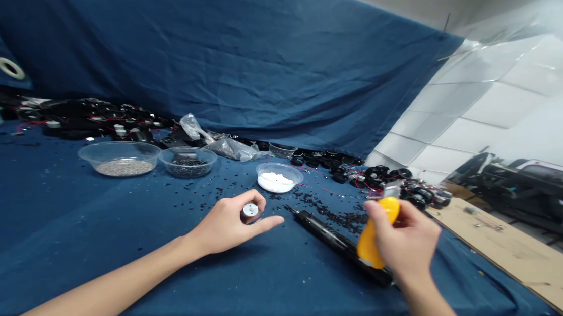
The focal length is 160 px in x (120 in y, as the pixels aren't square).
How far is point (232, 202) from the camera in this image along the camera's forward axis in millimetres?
206

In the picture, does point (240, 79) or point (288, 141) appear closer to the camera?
point (240, 79)

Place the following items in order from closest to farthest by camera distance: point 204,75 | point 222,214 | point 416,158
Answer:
point 222,214
point 204,75
point 416,158

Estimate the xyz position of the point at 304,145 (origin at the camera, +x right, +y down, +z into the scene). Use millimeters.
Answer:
(105, -73, 741)

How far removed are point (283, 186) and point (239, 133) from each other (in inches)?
15.63

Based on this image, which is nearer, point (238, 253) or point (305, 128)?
point (238, 253)

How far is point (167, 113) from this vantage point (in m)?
0.660

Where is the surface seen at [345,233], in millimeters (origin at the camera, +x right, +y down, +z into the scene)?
(145, 227, 359)

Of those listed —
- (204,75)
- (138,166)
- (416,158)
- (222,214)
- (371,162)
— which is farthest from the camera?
(371,162)

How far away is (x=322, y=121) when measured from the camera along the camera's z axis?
0.676 metres

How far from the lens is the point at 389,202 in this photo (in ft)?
0.730

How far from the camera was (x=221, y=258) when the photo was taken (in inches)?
9.51

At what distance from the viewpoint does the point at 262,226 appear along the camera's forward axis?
203 mm

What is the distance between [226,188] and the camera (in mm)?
414

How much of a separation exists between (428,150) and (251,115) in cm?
68.0

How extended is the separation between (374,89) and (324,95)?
0.187 meters

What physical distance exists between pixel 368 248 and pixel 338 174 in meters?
0.425

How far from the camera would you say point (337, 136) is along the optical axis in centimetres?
73.1

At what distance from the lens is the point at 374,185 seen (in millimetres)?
610

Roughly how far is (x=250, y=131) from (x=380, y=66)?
0.543 m

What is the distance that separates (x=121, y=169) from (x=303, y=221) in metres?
0.448

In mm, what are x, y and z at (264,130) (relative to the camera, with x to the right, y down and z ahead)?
(-74, -153, 683)

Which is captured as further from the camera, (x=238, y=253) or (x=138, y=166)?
(x=138, y=166)
